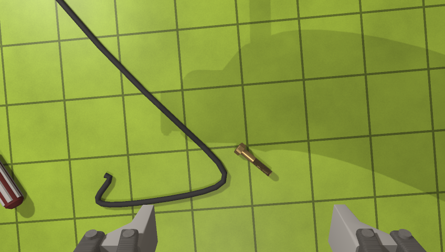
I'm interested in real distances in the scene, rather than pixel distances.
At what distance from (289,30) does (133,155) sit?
0.17 meters

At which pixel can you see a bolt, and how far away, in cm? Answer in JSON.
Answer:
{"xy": [252, 159], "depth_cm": 24.8}

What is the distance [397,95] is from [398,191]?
8.1 centimetres

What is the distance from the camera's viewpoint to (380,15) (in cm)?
25.1

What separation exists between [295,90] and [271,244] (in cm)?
13.3

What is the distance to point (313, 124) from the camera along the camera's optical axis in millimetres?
254

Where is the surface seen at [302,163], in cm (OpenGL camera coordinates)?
(6.8, -3.2, -25.4)

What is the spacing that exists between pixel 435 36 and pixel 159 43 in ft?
0.76

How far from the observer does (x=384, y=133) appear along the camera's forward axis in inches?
9.91

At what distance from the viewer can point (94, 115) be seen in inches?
10.23

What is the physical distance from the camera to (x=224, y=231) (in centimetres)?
25.7

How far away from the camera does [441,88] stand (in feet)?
0.82

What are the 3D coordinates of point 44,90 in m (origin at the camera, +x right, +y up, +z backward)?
(-0.156, 0.031, -0.261)

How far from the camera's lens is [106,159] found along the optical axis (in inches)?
10.23

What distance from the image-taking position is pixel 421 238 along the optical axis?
25.2 cm
